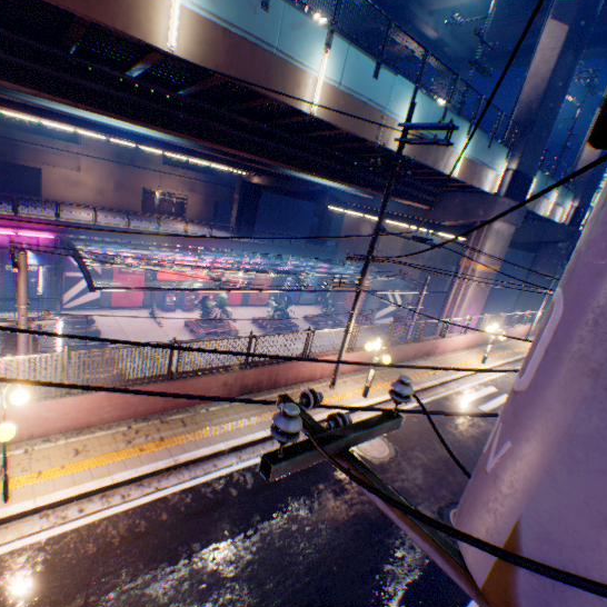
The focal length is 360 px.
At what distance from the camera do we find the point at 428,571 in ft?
24.8

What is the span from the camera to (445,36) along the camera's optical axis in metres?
34.7

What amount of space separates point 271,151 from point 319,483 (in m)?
13.2

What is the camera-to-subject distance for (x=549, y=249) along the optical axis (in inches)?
1274

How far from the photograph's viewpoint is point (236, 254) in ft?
104

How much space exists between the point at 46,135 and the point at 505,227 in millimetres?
47968

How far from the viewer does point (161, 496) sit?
770 centimetres

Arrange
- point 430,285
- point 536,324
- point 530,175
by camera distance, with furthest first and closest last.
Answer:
point 430,285
point 536,324
point 530,175

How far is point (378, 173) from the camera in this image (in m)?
20.4

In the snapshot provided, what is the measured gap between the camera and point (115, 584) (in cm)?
588

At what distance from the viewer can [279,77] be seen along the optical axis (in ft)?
36.6

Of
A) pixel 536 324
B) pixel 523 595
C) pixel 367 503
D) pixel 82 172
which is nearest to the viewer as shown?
pixel 523 595

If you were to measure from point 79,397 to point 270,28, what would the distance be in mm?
11363

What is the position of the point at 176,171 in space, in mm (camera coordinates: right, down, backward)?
(-17946, -18439, -49539)

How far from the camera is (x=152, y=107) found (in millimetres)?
11905

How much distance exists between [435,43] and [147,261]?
34.6 meters

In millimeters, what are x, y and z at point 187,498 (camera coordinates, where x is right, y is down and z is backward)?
(-2610, 4368, -7806)

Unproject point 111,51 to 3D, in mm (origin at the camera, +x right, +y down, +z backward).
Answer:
(-5683, -7429, -10409)

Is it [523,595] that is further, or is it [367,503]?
[367,503]

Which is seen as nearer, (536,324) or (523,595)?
(523,595)

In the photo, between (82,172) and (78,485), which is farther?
(82,172)

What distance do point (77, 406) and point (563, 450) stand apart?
32.4 ft

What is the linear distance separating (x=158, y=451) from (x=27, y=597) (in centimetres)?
344
